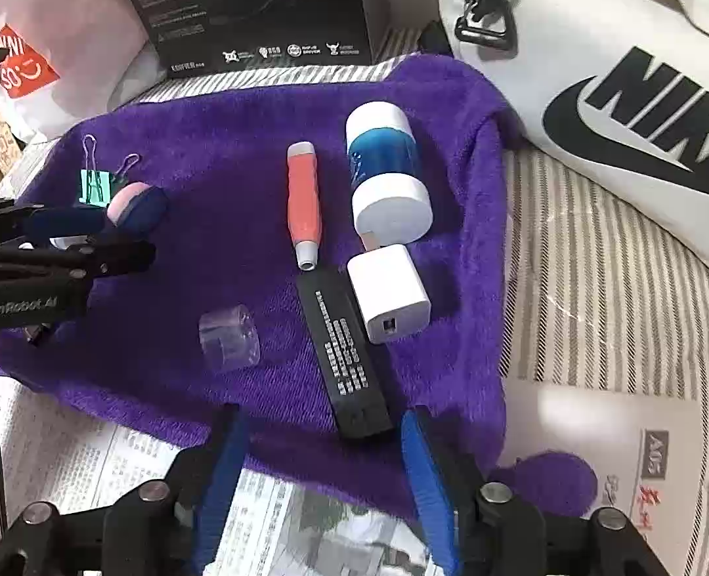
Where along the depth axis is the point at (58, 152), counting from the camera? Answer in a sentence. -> Seen from the camera, the point at (58, 152) lies at a depth of 10.2 in.
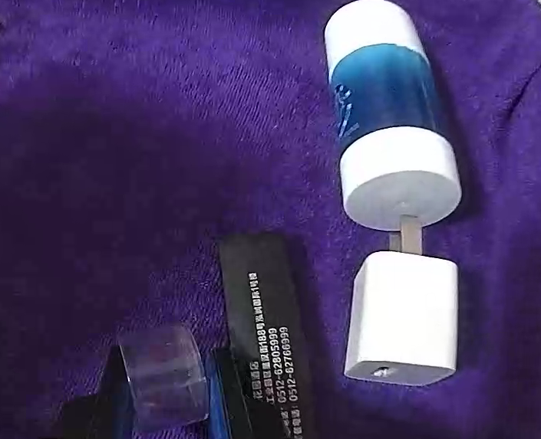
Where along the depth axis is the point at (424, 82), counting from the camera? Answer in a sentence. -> Seen from the camera, the point at (424, 82) lies at a depth of 5.4 in.
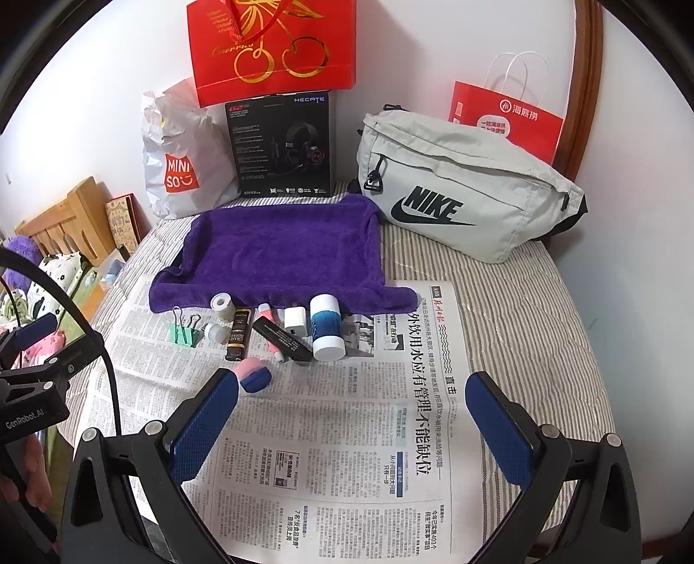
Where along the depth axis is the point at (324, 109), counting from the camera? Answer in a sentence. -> Seen from the camera, the point at (324, 109) lies at a depth of 15.7 in.
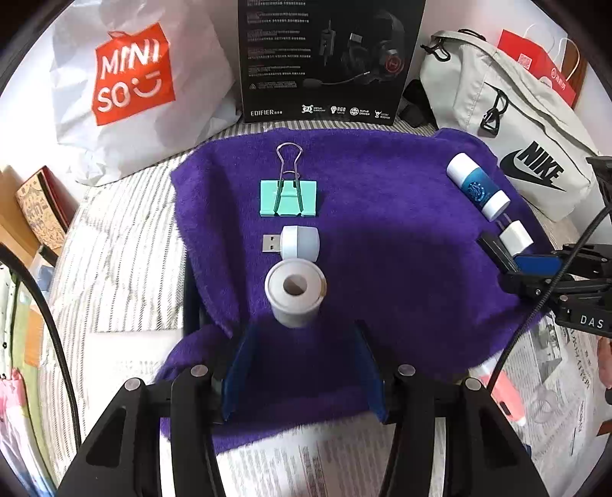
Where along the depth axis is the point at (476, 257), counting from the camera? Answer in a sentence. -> Seen from the camera, the point at (476, 257) lies at a depth of 6.5 in.
